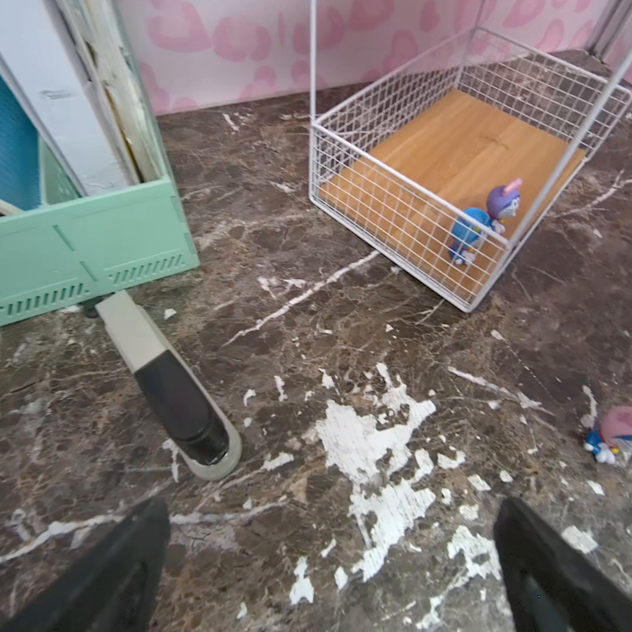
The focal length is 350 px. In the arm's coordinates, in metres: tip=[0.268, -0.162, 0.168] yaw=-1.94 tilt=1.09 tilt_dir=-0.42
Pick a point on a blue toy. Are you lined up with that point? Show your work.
Blue toy: at (503, 198)
Going straight down, the gripper lands at: (305, 553)
Error right in the image: about 0.168 m
Error up in the image: about 0.253 m
Image right, in the arm's axes = (cos(yaw), sin(yaw)) = (cos(-1.94), sin(-1.94)) = (-0.361, -0.933)
Image up, in the arm's axes = (-sin(yaw), cos(yaw)) = (0.933, -0.361)
Move = error right * image right + error up * image up = 0.168 * (-0.361, -0.933) + 0.253 * (0.933, -0.361) = (0.175, -0.248) m
Target = tip + move = (0.268, -0.162) + (0.175, -0.248) = (0.443, -0.410) m
Length of the move = sqrt(0.175^2 + (-0.248)^2) = 0.304 m
Lined up (within 0.02 m)? 0.304 >= 0.02, so no
